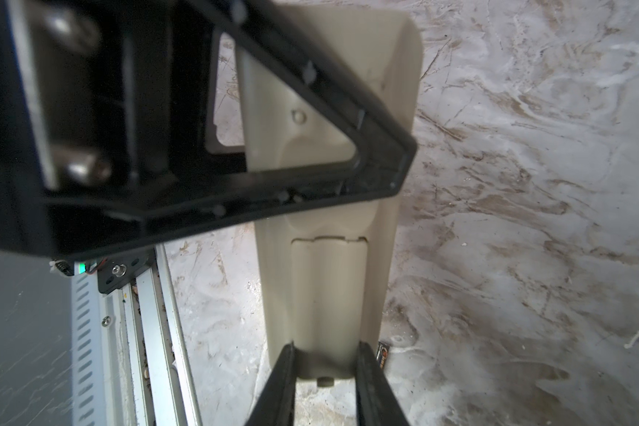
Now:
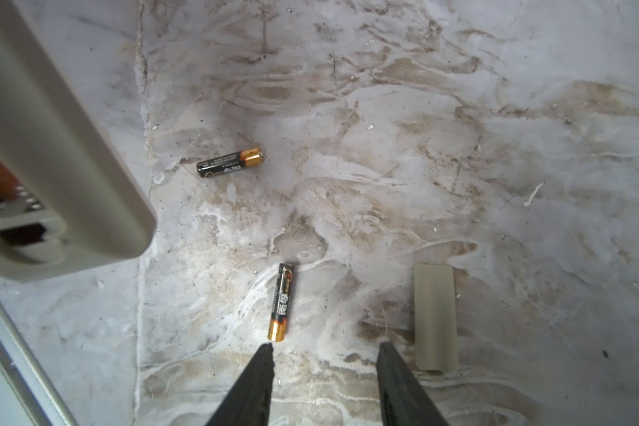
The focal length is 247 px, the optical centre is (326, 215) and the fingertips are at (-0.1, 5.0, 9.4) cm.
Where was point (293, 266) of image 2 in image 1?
[388, 346]
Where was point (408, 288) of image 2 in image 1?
[494, 398]
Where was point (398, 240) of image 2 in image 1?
[485, 348]
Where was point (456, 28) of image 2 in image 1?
[545, 177]
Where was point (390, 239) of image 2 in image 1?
[477, 345]
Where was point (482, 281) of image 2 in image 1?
[577, 415]
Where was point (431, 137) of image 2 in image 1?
[521, 262]
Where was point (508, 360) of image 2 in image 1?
out of view
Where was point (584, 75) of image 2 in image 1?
out of view
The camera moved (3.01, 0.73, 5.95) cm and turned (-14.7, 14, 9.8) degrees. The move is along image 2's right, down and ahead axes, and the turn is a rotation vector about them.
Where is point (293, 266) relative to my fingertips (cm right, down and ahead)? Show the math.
Same point in image 1: (388, 346)
Lens distortion: small
With the camera's turn undone = (388, 346) rotated by (14.7, -14, -9.8) degrees = (337, 264)
Shift in x = 337 - 293 = 44 px
Pixels from centre = 337 - 326 = 11 px
Depth = (focal length * move right - pixels from centre * move ahead) / shift = (247 * 3.01 - 11 * 5.95) / 44 = (743.47 - 65.45) / 44 = 678.02 / 44 = 15.4 cm
Right of the camera ≈ -2.0 cm
Down from the camera ≈ 3.0 cm
From the fingertips = (right, down, depth) - fingertips = (-2.0, 3.0, 15.4) - (-0.1, 5.0, 9.4) = (-1.9, -2.0, 6.0) cm
Between the fingers? no
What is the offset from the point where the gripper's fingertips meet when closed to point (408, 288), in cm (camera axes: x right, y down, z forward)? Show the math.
Same point in image 1: (494, 398)
Lens distortion: small
With the camera's turn undone = (494, 398) rotated by (14.7, -14, -9.8) degrees = (420, 281)
Shift in x = 420 - 408 = 12 px
Pixels from centre = 420 - 326 = 94 px
Depth = (focal length * move right - pixels from centre * move ahead) / shift = (247 * 3.01 - 94 * 5.95) / 12 = (743.47 - 559.3) / 12 = 184.17 / 12 = 15.3 cm
Right of the camera ≈ 5.1 cm
Down from the camera ≈ 4.3 cm
From the fingertips = (right, down, depth) - fingertips = (5.1, 4.3, 15.3) - (-0.1, 5.0, 9.4) = (5.2, -0.7, 5.9) cm
Between the fingers? no
